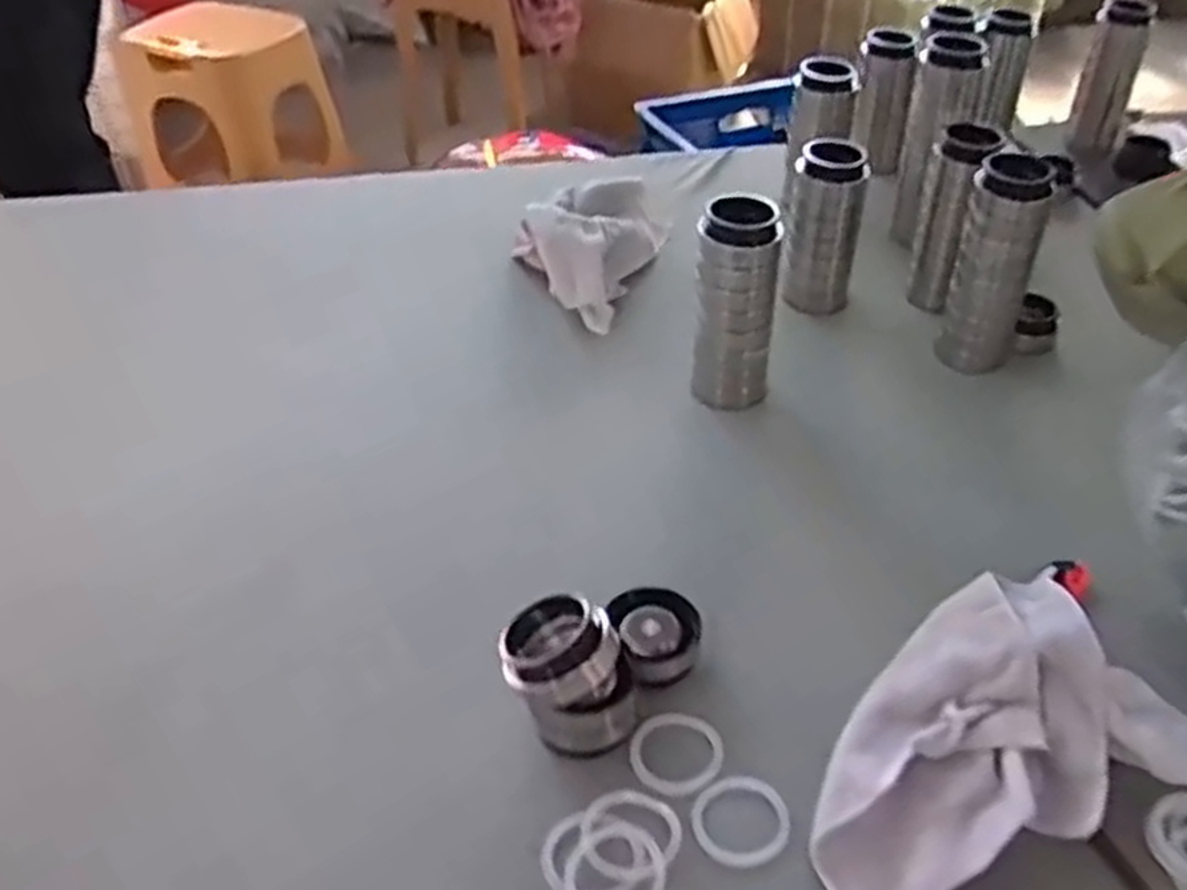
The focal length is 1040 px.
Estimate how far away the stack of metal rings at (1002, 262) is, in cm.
96.1
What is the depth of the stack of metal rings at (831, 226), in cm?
103.6
